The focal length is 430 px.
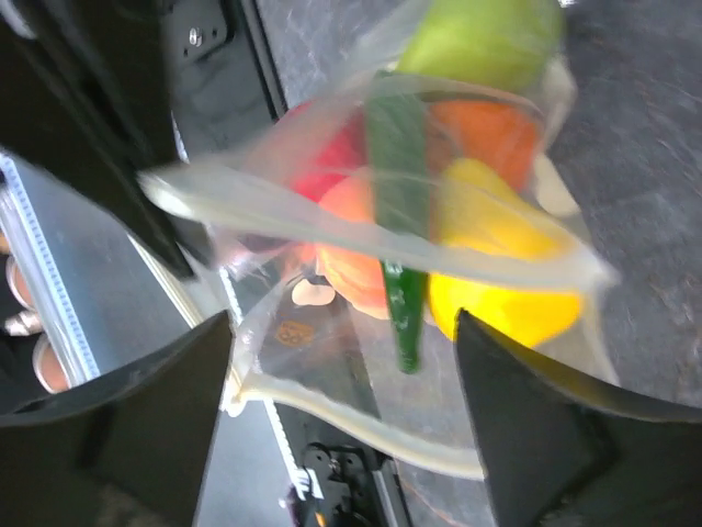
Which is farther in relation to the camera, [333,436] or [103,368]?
[103,368]

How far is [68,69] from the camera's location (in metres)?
0.067

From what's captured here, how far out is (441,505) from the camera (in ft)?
1.358

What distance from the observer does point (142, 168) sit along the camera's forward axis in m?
0.090

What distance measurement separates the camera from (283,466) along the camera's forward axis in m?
0.515

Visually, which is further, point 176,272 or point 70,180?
point 176,272

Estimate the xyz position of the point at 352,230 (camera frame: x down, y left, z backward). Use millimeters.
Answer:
(-8, -1, -94)

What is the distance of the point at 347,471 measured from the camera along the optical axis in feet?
1.498

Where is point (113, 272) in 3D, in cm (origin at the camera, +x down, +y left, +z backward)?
(1.1, 31.6, -57.1)

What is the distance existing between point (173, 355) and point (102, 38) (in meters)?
0.068

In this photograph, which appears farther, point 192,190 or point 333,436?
point 333,436

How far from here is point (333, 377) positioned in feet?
1.408

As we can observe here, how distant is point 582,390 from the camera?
8.2cm

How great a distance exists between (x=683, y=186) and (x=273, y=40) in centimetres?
31.6

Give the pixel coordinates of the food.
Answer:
[506,287]

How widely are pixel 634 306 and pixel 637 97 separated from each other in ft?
0.437

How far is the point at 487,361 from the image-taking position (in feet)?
0.383

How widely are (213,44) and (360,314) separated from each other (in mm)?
273
